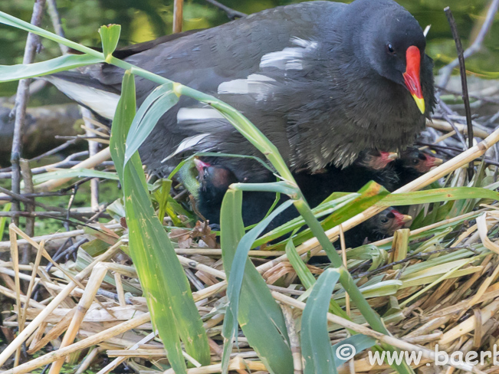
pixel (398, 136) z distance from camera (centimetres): 83
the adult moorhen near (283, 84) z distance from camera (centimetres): 80
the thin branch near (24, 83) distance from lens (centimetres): 81
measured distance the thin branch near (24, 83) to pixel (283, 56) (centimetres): 20
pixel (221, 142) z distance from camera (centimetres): 80
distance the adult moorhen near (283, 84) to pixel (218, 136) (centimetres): 6
